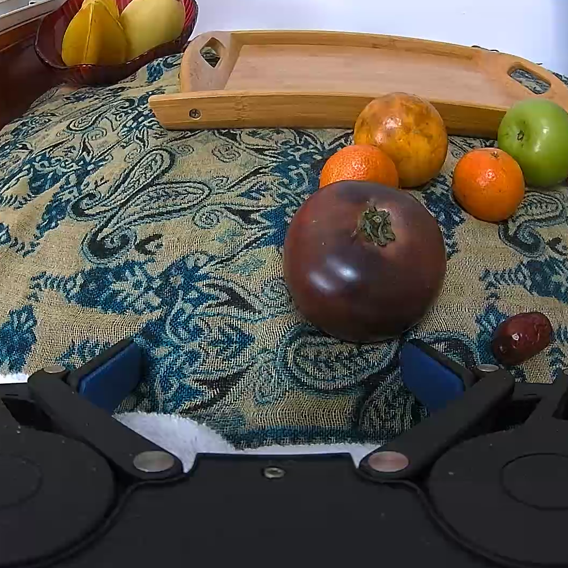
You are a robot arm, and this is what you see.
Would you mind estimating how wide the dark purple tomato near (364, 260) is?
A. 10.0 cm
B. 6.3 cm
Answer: B. 6.3 cm
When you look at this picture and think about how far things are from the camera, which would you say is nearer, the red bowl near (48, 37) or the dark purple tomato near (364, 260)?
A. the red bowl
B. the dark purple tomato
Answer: B. the dark purple tomato
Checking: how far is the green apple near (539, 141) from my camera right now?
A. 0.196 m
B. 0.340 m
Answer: A. 0.196 m
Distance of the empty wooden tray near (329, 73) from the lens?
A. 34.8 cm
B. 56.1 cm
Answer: A. 34.8 cm
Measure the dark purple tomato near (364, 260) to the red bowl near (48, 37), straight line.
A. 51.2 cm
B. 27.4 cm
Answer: A. 51.2 cm
